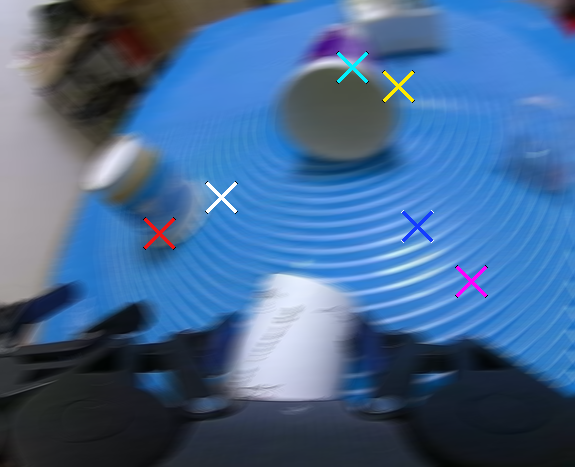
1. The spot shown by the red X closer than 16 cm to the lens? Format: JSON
{"value": false}
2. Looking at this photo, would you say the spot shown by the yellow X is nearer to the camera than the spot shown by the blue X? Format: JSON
{"value": false}
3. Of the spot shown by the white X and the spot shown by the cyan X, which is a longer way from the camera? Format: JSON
{"value": "spot shown by the white X"}
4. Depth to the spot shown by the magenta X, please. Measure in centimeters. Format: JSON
{"value_cm": 14.9}
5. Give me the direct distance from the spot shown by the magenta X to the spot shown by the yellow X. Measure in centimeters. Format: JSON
{"value_cm": 18.6}
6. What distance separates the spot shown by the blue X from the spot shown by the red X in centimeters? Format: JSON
{"value_cm": 19.7}
